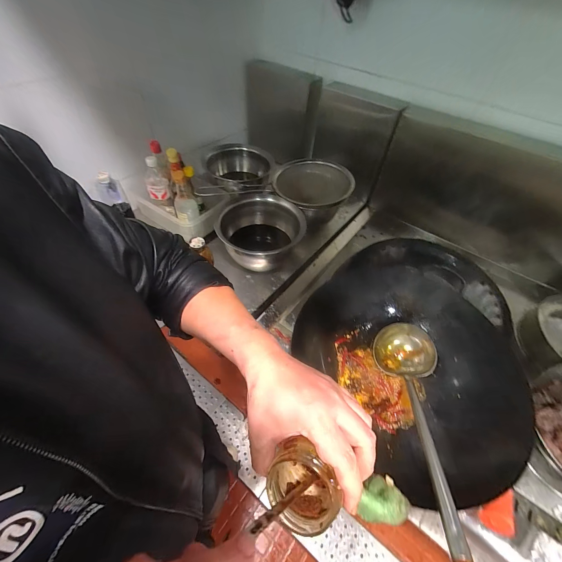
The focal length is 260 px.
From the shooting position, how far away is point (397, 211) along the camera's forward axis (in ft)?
3.944

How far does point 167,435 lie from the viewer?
0.930ft

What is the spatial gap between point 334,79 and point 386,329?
102.9cm

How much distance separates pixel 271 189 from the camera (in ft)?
2.984

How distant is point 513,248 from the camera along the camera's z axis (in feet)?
3.506

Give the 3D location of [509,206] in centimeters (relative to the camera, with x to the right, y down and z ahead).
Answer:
(90.4, -29.4, 104.8)

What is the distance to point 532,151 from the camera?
3.070 ft

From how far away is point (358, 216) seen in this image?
42.82 inches

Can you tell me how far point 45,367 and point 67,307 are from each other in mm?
44

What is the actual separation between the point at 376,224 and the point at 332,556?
1368 mm

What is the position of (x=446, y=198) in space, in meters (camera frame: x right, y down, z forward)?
(0.710, -0.351, 1.132)

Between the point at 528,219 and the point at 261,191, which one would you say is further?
the point at 528,219

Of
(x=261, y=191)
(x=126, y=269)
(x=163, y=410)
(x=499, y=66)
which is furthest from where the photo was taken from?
(x=499, y=66)

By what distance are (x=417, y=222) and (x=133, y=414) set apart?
1.276m

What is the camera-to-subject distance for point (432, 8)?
94.1 cm

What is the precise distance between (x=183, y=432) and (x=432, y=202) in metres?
1.265

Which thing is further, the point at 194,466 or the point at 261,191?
the point at 261,191

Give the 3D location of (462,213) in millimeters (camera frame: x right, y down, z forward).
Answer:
(778, -291, 1134)

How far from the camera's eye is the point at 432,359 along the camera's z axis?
593mm

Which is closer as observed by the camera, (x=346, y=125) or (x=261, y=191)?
(x=261, y=191)

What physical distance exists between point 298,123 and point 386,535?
191.6 centimetres

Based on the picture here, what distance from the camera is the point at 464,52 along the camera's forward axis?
1114 millimetres

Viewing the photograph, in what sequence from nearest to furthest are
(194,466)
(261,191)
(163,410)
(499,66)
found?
(163,410)
(194,466)
(261,191)
(499,66)
